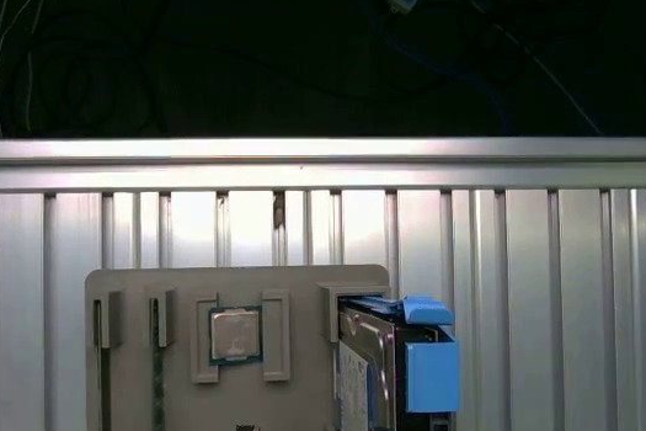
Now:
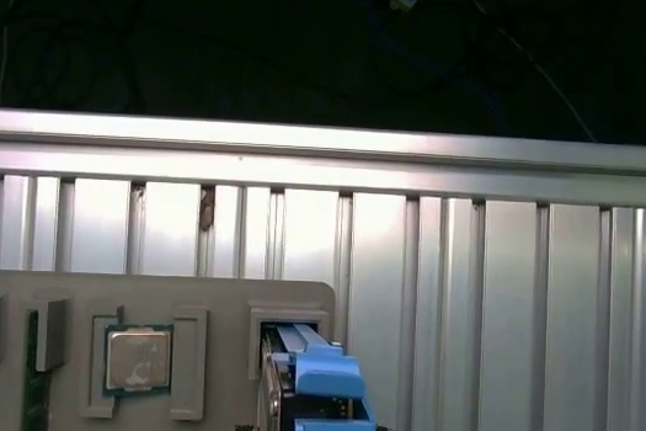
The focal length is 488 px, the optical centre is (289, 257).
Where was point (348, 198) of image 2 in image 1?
[393, 195]
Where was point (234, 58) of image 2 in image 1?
[246, 68]
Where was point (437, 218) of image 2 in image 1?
[466, 207]
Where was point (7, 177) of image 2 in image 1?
[116, 194]
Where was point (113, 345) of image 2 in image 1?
[216, 323]
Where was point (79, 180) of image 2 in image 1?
[174, 193]
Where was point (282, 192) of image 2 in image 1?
[339, 193]
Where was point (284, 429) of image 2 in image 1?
[397, 351]
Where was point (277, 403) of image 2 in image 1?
[391, 335]
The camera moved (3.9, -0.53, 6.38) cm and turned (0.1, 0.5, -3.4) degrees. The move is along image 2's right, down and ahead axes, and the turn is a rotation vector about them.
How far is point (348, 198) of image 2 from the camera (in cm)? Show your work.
Match in image 1: (393, 195)
Lens distortion: small
Without the rotation = (393, 195) rotated by (-0.1, -0.5, 3.4) degrees = (392, 202)
Parallax in x = 392 - 348 = 44 px
Pixels from centre = 392 - 289 = 103 px
Depth = (focal length * move right - pixels from centre * move ahead) / parallax = (488 * 3.9 - 103 * 6.38) / 44 = (1903.2 - 657.14) / 44 = 1246.06 / 44 = 28.3 cm
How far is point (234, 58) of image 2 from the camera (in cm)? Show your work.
Match in image 1: (246, 68)
Lens distortion: small
Without the rotation = (246, 68) rotated by (-0.1, -0.5, 3.4) degrees = (253, 67)
Parallax in x = 253 - 234 = 19 px
Pixels from centre = 253 - 289 = -36 px
Depth = (focal length * move right - pixels from centre * move ahead) / parallax = (488 * 3.9 - (-36) * 6.38) / 19 = (1903.2 - (-229.68)) / 19 = 2132.88 / 19 = 112.3 cm
